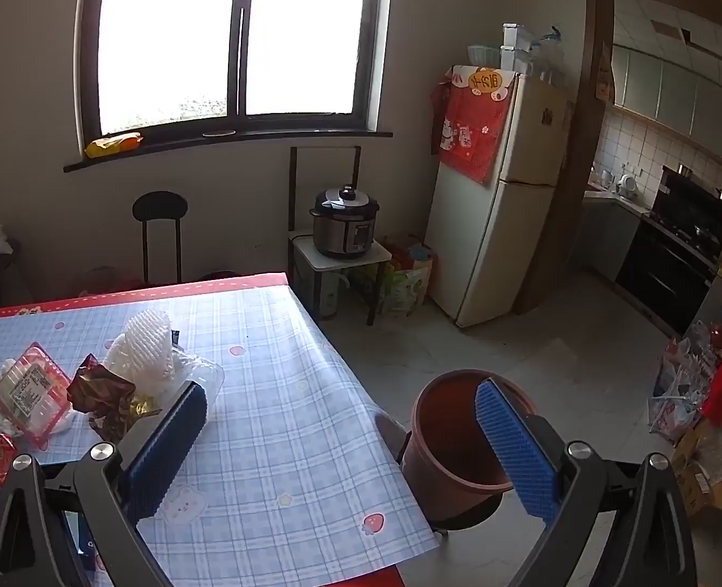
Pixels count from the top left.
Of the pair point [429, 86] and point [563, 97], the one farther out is point [429, 86].
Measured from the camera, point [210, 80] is 3.8 feet away.
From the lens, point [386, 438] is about 1.5 feet away.
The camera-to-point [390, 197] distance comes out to 6.1 feet.
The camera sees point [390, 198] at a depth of 6.1 feet.
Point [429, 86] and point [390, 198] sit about 2.3 feet from each other.
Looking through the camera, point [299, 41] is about 4.1 feet away.
